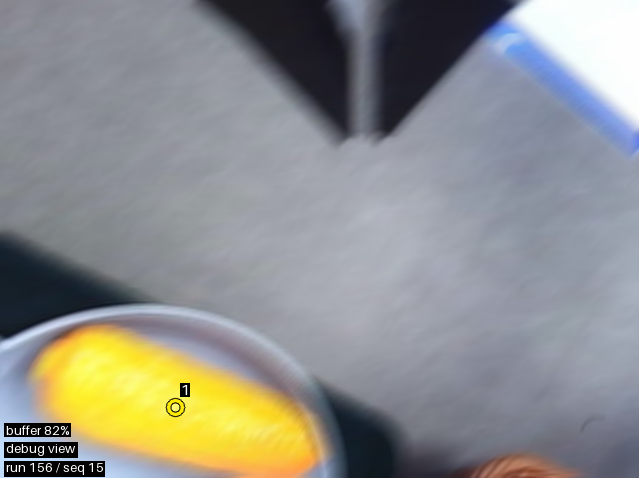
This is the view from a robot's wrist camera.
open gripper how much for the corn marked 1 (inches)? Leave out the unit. 1.8
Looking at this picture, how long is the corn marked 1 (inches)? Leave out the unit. 5.3
